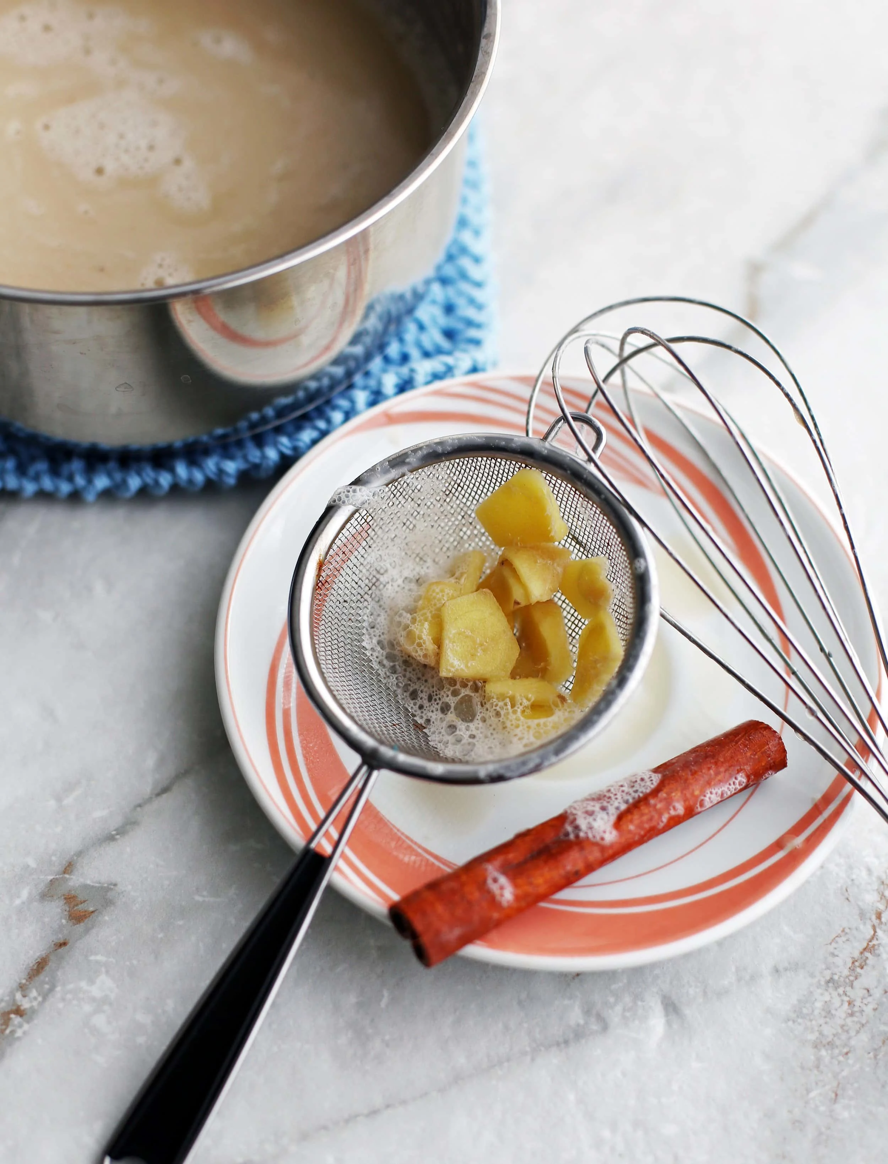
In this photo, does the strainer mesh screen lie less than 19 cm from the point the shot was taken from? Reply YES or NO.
NO

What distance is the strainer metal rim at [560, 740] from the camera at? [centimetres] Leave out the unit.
30.1

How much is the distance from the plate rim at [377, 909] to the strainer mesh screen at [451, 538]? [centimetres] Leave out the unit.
8.4

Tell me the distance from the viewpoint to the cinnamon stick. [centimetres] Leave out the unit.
31.2

